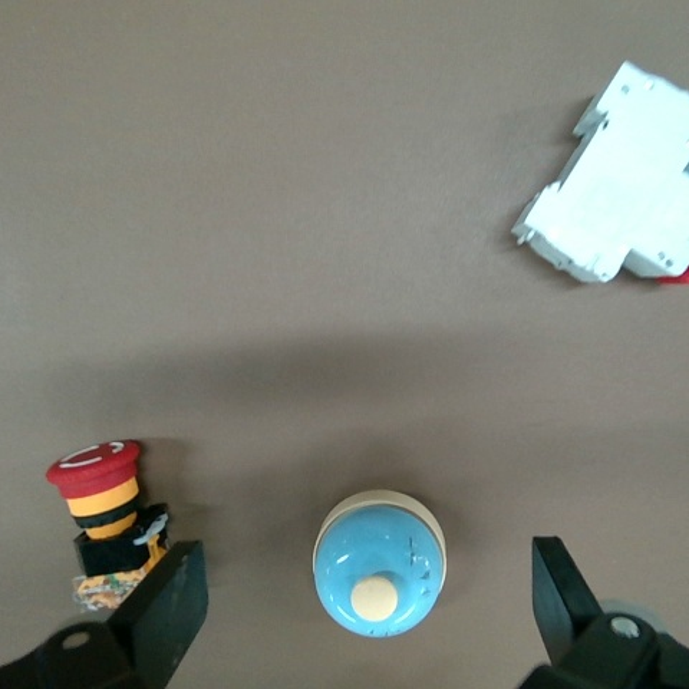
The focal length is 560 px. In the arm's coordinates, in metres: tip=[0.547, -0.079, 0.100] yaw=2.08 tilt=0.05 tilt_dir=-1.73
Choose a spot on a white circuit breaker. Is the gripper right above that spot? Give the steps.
White circuit breaker: pixel (636, 201)
Where the gripper would land: (388, 451)
Offset right in the picture ≈ 0.102 m
Offset up in the picture ≈ 0.111 m
Picture right, in the arm's axes = (cos(yaw), sin(yaw)) = (cos(2.08), sin(2.08)) = (-0.487, 0.873)
Picture up, in the arm's axes = (-sin(yaw), cos(yaw)) = (-0.873, -0.487)
Move = offset right × picture right + offset up × picture up = 0.102 × (-0.487, 0.873) + 0.111 × (-0.873, -0.487) = (-0.147, 0.035) m
New position = tip + move = (0.547, -0.079) + (-0.147, 0.035) = (0.400, -0.044) m
Distance to move = √((-0.147)² + 0.035²) = 0.151 m
Lined up (within 0.02 m)? 0.151 ≥ 0.02, so no
